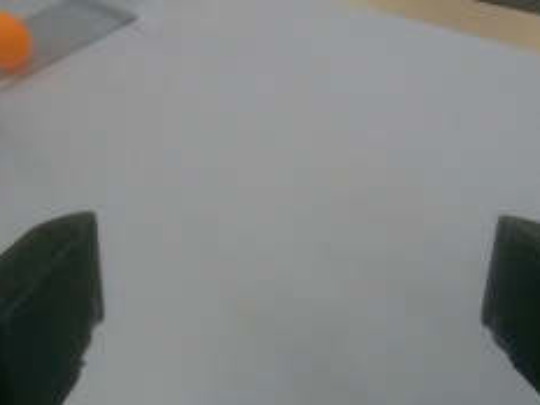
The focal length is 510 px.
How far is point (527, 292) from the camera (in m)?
0.084
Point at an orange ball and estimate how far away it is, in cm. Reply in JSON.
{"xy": [3, 38], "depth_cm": 36.5}
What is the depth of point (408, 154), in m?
0.287
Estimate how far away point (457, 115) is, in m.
0.307
